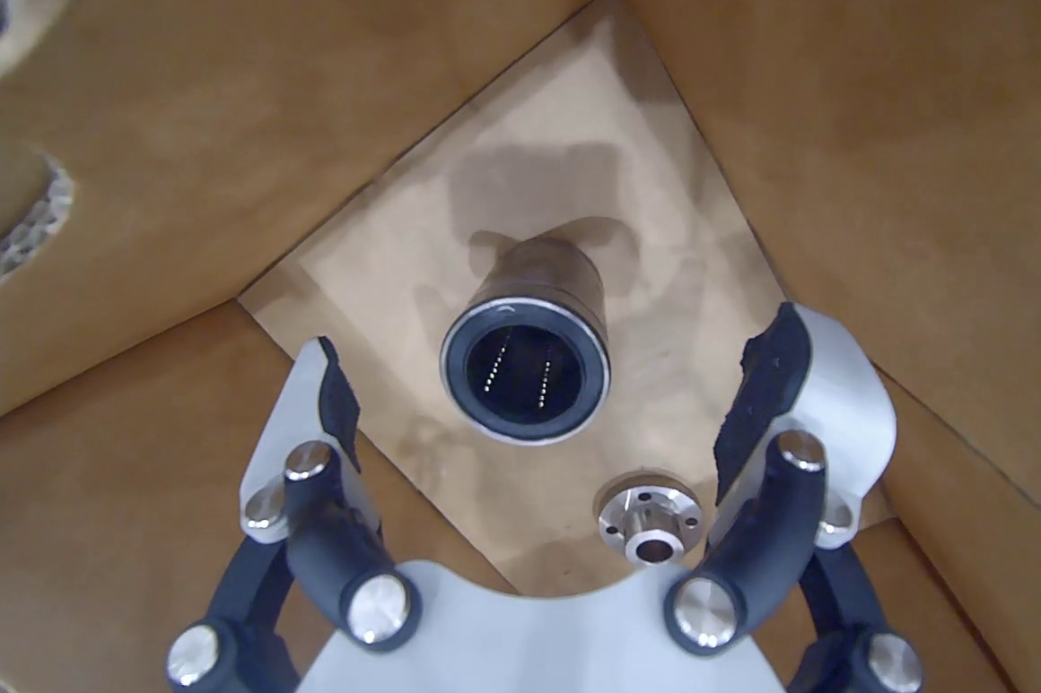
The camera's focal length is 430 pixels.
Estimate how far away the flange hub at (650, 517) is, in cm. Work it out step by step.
Actual size ≈ 5.5 cm
Edges: (598, 524), (702, 511)
Size in the image = sqrt((702 - 598)^2 + (524 - 511)^2) = 105 px
Distance from the camera = focal length * actual size / size in the image = 430 * 5.5 / 105 = 22.5 cm
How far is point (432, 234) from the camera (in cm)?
18.0
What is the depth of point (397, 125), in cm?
13.0
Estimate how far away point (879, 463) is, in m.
0.077
